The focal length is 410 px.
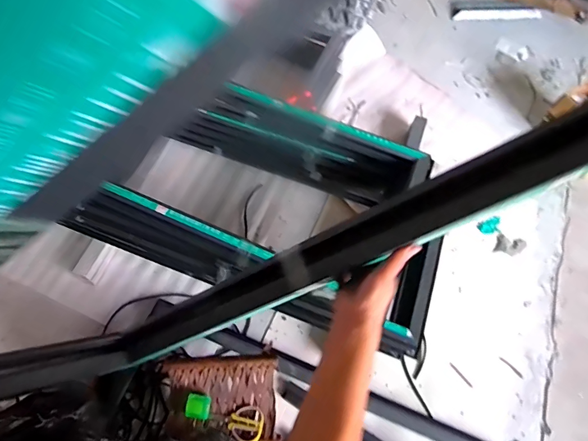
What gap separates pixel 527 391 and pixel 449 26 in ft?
6.377

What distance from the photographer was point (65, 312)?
1444 millimetres

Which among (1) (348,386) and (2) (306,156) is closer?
(1) (348,386)

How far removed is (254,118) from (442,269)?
0.983 meters

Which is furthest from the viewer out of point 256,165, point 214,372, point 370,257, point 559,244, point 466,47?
point 466,47

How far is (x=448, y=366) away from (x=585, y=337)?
598mm

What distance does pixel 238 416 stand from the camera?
44.02 inches

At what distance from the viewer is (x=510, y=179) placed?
0.474 m

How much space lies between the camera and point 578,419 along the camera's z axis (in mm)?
1568

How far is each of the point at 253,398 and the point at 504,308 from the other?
108.1 centimetres

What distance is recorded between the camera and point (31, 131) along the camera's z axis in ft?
0.294

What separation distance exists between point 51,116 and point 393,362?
5.148 feet

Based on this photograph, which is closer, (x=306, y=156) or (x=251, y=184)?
(x=306, y=156)

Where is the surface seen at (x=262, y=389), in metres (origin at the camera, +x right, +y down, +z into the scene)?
(-0.090, 0.471, 1.152)

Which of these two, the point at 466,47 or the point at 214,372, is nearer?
the point at 214,372

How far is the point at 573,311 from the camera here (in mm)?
1747

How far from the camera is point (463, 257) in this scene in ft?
5.761

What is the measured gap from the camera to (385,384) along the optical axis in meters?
1.451

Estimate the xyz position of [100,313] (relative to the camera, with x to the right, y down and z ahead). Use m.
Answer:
(-0.723, 0.348, 1.485)

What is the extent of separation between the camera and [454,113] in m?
2.068

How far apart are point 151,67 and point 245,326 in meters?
1.483

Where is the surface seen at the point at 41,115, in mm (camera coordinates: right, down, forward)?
(-56, -23, 86)

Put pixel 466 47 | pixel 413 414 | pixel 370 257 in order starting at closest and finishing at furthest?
pixel 370 257 → pixel 413 414 → pixel 466 47
